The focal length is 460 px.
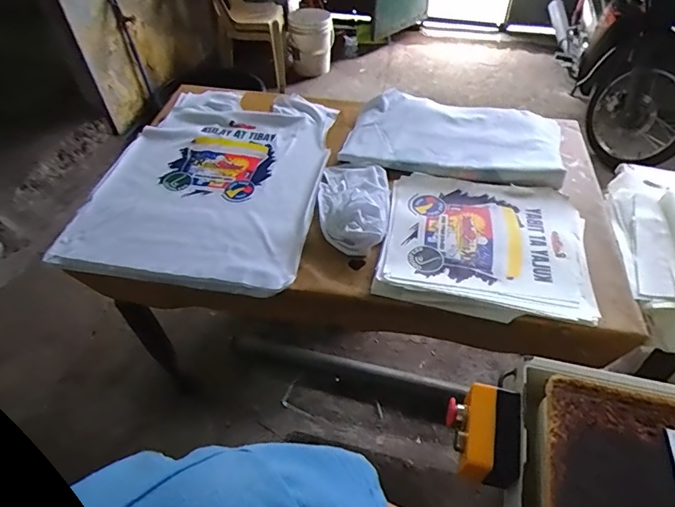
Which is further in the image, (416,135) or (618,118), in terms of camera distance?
(618,118)

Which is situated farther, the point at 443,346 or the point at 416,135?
the point at 443,346

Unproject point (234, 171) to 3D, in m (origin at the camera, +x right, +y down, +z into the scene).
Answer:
(-0.263, -0.209, 1.186)

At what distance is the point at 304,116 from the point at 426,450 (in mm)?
1061

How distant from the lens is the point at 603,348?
2.915 ft

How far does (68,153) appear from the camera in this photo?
239.8 centimetres

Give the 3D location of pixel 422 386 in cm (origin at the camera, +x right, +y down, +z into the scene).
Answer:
(28.1, 44.1, 153.6)

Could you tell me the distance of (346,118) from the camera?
4.284 feet

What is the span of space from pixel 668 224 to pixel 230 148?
1.053 m

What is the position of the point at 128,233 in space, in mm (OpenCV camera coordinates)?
(-459, -44, 1022)

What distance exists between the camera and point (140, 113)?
2.570 m

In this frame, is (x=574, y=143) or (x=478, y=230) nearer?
(x=478, y=230)

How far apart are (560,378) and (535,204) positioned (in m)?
0.561

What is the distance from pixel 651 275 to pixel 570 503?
23.71 inches

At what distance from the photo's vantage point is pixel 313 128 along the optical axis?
4.245ft

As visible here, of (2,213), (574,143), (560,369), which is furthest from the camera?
(2,213)

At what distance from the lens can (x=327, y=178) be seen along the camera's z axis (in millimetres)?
1154

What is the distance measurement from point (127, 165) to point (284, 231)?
482mm

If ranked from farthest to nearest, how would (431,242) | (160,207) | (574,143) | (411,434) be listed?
(411,434)
(574,143)
(160,207)
(431,242)

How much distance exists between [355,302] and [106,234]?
1.888 ft

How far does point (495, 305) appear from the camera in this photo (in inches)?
33.99

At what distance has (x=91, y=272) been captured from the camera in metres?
1.008

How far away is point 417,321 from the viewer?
37.19 inches
